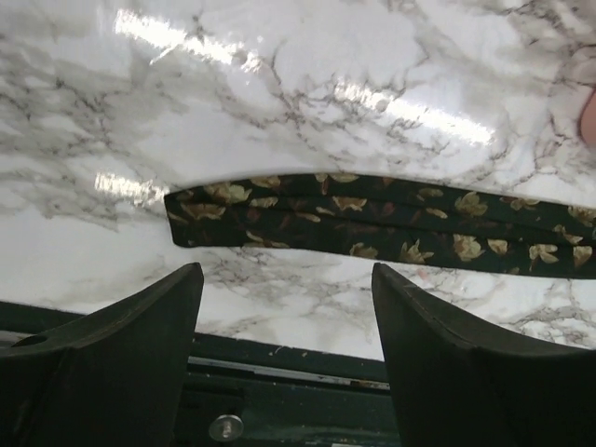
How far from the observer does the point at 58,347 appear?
69mm

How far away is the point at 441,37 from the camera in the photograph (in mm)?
254

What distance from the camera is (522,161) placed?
29.7 cm

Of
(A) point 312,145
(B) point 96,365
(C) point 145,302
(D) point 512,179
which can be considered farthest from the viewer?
(D) point 512,179

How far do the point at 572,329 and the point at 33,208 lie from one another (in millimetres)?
490

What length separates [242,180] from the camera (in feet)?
0.847

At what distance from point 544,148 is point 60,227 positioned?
375 mm

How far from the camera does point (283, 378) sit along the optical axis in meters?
0.325

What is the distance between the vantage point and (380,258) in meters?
0.296

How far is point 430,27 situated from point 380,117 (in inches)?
2.70

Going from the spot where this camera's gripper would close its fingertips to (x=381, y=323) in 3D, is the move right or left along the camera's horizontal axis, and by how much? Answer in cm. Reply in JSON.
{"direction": "right", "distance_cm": 3.7}

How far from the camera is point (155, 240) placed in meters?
0.265

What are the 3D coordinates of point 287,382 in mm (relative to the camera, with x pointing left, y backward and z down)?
(12, -327, 139)

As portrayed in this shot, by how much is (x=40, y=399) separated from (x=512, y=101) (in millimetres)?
326

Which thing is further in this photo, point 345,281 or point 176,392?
point 345,281

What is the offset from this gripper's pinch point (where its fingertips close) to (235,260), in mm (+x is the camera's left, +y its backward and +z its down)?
(44, -131, 6)

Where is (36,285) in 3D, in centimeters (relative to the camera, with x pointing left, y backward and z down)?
(19.0, -26.0, 4.1)

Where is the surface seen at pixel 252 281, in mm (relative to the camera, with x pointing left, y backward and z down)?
(38, -289, 43)

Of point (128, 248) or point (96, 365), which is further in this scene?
point (128, 248)

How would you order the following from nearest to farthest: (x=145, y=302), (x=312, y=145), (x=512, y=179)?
(x=145, y=302) → (x=312, y=145) → (x=512, y=179)

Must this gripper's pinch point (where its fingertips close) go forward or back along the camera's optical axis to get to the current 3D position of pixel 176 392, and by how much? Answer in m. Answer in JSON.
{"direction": "back", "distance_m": 0.029}

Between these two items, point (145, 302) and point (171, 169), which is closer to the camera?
point (145, 302)

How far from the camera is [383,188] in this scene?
0.278 meters

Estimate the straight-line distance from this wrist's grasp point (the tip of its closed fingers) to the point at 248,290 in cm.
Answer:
14.9

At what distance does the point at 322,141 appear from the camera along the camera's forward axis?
263 millimetres

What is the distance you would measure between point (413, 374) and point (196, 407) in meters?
0.270

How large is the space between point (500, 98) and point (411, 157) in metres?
0.082
